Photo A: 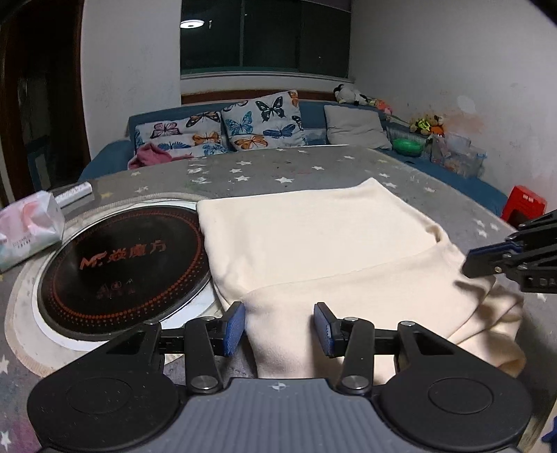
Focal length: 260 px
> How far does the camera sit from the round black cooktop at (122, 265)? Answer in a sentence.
From the viewpoint of this photo, the round black cooktop at (122, 265) is 241mm away.
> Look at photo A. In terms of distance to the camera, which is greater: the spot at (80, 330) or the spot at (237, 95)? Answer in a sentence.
Between the spot at (237, 95) and the spot at (80, 330), the one that lies farther from the camera is the spot at (237, 95).
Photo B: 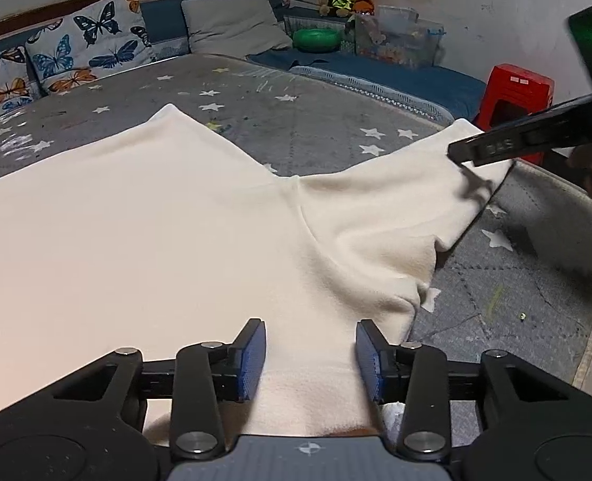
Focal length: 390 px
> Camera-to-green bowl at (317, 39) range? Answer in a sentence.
The estimated depth of the green bowl at (317, 39) from the camera is 1934mm.
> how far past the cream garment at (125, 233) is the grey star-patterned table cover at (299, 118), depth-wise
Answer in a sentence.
The front-to-back separation from the cream garment at (125, 233) back to the grey star-patterned table cover at (299, 118) is 163mm.
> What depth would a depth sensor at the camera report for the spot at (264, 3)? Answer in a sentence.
The photo places the spot at (264, 3) at a depth of 2070mm.
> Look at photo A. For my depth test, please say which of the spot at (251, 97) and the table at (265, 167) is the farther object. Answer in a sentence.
Seen from the camera, of the spot at (251, 97) and the table at (265, 167) the further one is the spot at (251, 97).
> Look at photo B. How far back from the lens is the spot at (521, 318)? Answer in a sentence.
The camera is separated from the spot at (521, 318) by 183mm.
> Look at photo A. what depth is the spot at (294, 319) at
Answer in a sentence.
The camera is separated from the spot at (294, 319) by 152mm.
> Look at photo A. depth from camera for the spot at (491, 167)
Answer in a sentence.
The spot at (491, 167) appears at a camera distance of 1484mm.
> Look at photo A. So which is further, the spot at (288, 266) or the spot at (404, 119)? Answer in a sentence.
Between the spot at (404, 119) and the spot at (288, 266), the one that lies farther from the camera is the spot at (404, 119).
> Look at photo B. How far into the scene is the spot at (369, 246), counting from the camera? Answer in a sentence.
The spot at (369, 246) sits 212mm from the camera.
